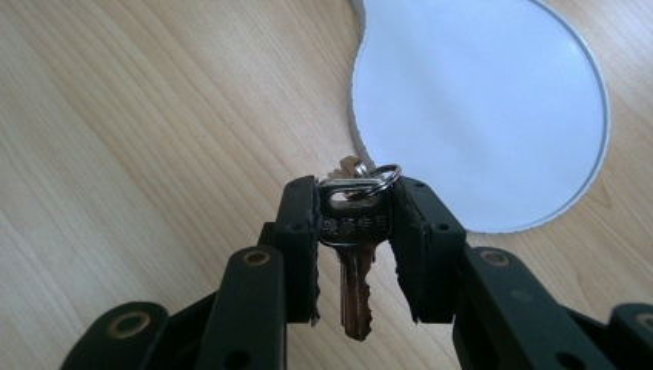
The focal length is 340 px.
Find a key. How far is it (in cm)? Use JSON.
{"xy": [354, 230], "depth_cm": 10.0}
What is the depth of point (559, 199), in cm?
20.6
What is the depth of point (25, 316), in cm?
18.4
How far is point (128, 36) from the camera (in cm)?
21.4
